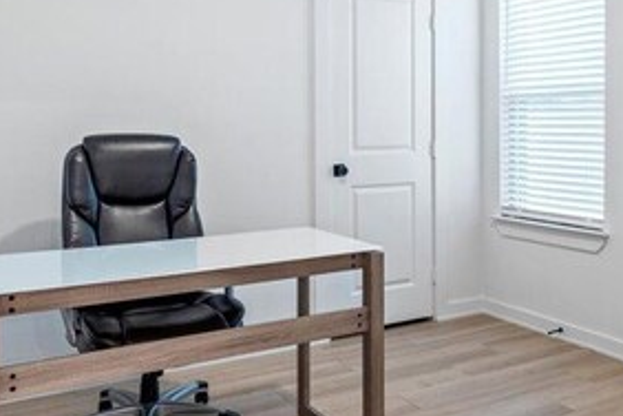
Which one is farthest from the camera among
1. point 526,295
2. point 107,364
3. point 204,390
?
point 526,295

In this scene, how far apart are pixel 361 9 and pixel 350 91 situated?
0.47 metres

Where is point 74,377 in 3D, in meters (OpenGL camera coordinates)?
(-0.63, -0.44, -2.04)

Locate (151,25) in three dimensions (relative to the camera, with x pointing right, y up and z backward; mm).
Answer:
(-760, 879, -3367)

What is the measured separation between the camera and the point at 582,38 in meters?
3.65

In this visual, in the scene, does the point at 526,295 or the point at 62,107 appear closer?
the point at 62,107

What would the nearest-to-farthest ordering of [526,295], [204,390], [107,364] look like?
[107,364], [204,390], [526,295]

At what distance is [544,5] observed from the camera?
388 cm

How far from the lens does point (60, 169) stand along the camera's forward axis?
129 inches

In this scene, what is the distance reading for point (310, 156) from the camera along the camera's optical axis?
151 inches

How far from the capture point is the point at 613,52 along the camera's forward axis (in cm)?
346

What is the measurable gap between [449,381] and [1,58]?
2455mm

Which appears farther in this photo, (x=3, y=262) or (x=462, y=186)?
(x=462, y=186)

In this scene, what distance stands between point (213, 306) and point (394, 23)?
212cm

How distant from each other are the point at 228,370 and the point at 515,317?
1749 millimetres

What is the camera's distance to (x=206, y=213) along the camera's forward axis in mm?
3598

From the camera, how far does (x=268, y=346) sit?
7.63 feet

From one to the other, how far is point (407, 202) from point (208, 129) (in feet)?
4.25

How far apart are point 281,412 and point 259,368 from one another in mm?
556

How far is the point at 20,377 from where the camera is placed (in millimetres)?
1974

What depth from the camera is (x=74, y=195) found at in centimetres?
283

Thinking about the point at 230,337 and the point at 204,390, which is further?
the point at 204,390

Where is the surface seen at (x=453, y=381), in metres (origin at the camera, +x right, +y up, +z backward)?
(0.67, -0.79, -3.34)
